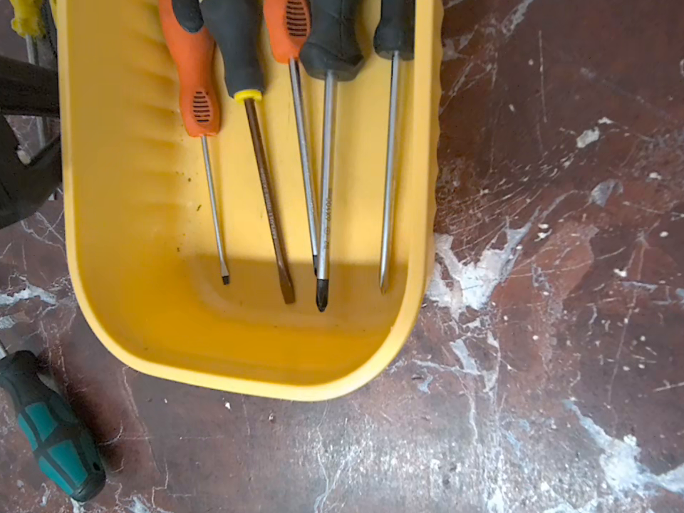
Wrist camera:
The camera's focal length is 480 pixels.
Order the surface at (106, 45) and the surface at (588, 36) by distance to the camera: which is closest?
surface at (588, 36)
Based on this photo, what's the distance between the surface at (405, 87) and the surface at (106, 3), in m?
0.14
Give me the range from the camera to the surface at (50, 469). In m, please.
0.30
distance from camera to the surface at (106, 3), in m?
0.23
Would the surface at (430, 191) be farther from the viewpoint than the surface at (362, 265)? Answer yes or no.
No
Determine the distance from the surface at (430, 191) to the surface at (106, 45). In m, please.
0.17
